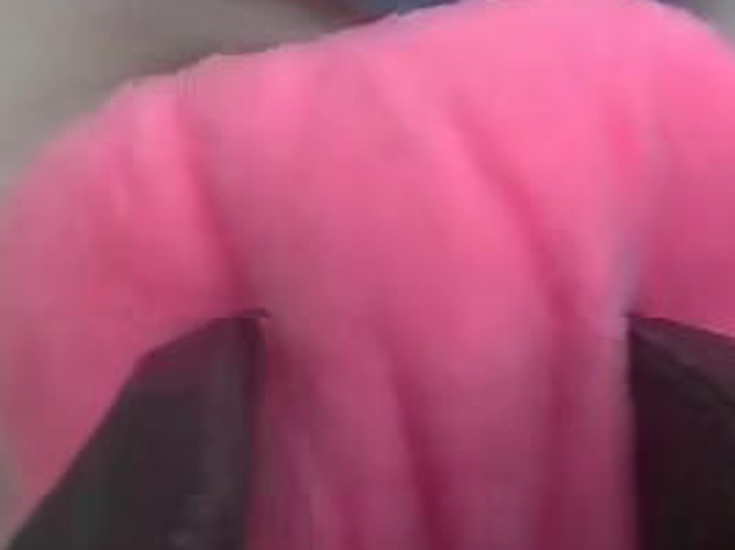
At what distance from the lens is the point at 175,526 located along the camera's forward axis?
0.066 meters

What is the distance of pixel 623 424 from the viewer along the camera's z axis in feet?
0.283

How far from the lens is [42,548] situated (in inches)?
2.55

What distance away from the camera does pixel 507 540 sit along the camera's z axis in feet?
0.290

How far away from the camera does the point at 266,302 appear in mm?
90

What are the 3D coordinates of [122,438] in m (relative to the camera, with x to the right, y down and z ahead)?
(-0.016, 0.011, 0.072)

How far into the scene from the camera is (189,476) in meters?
0.069

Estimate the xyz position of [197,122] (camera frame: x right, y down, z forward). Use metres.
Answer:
(-0.015, -0.013, 0.095)

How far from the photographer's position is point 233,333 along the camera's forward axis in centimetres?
8.4

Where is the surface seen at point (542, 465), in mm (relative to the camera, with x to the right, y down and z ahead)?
(14, 15, 87)

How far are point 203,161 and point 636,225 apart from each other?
37 millimetres

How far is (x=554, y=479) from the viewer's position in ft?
0.289

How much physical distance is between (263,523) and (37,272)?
0.102 ft

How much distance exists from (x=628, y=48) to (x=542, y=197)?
0.018 meters

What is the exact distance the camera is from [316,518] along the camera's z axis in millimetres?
89

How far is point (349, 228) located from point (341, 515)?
0.023 m

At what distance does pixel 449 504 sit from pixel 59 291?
0.129 feet

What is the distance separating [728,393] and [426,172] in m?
0.028
